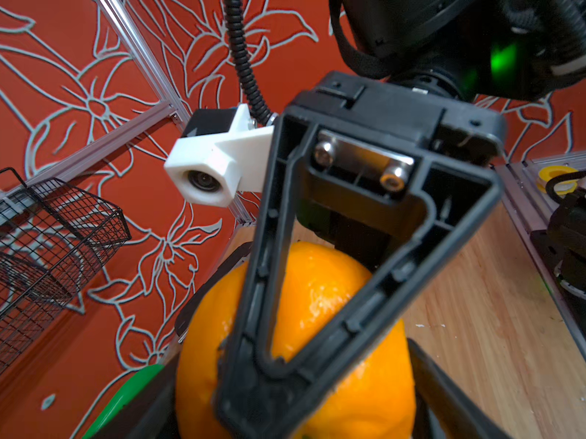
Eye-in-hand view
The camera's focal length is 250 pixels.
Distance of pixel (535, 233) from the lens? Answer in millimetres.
about 419 millimetres
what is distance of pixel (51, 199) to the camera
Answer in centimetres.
about 43.9 centimetres
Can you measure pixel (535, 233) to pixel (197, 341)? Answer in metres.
about 0.570 metres
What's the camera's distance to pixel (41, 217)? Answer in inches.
about 16.9 inches
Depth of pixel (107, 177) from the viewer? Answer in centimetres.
about 53.3 centimetres
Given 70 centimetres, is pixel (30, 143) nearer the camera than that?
yep
